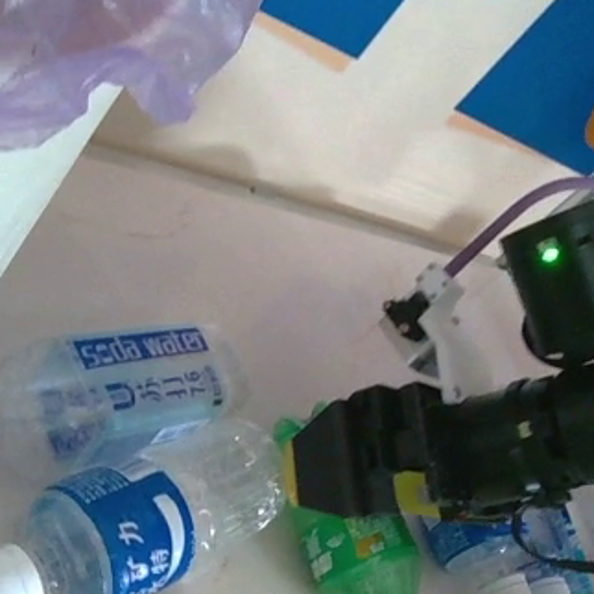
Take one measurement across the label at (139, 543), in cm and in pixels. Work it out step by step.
Physical size ≈ 5.9 cm
Edges: (104, 467), (161, 589)
Size in the image = √((161 - 104)² + (589 - 467)²) = 135 px
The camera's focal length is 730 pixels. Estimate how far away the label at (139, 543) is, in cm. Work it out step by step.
Depth = focal length · physical size / size in the image = 730 · 5.9 / 135 = 31.9 cm
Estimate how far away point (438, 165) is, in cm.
71.6
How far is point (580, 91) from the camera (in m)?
0.694
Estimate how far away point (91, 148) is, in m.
0.525
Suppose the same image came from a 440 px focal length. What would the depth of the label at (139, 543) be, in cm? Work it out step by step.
Depth = focal length · physical size / size in the image = 440 · 5.9 / 135 = 19.2 cm
